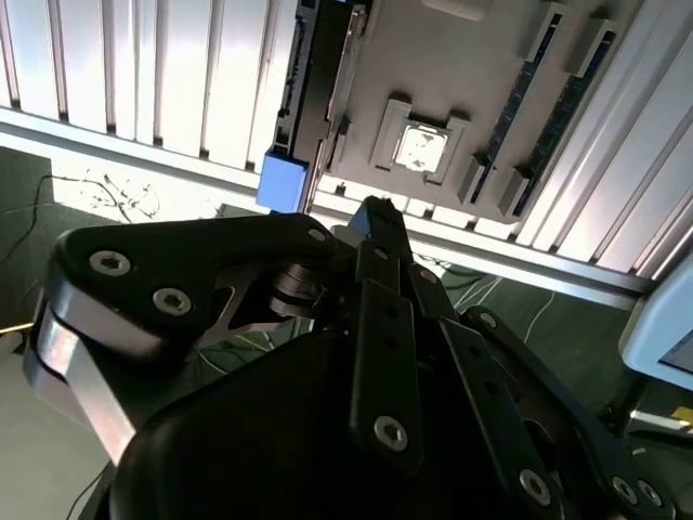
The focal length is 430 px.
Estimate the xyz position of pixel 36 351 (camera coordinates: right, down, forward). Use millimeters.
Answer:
(-61, 19, 84)

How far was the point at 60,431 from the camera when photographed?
1.469 metres

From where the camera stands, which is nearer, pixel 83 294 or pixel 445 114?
pixel 83 294

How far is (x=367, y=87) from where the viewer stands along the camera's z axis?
0.317 metres

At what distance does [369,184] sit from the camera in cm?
35.8

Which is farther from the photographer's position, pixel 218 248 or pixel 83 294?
pixel 218 248

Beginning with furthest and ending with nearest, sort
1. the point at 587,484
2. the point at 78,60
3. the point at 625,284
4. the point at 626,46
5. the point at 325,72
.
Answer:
the point at 625,284 > the point at 78,60 > the point at 626,46 > the point at 325,72 > the point at 587,484

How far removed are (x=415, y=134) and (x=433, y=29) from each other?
7.2 centimetres

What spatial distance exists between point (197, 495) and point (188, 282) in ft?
0.128

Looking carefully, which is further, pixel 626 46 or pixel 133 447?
pixel 626 46

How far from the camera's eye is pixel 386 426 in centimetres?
6.8

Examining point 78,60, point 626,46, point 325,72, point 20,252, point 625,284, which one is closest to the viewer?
point 325,72

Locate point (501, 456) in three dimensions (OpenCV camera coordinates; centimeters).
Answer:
(2.6, 3.3, 7.0)

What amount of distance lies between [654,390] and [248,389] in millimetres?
1848

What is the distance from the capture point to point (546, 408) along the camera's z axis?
0.330 ft

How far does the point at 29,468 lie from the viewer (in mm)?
1370

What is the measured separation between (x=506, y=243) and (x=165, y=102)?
315 millimetres

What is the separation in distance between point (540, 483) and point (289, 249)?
7.0 centimetres

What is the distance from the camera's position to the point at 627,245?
0.379 metres

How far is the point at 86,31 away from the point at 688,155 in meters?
0.475

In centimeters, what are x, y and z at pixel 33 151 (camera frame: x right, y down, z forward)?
(-27.3, -9.3, 37.0)

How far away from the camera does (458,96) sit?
1.040ft

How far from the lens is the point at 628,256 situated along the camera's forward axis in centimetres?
38.4
